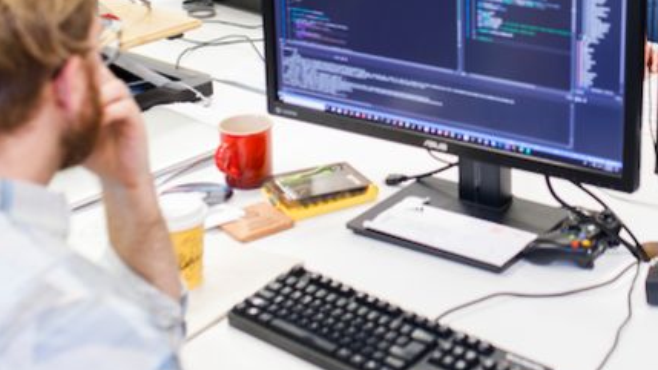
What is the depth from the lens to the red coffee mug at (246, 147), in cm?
182.2
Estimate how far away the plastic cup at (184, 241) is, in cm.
153.3
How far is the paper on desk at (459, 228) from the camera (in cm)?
165.0
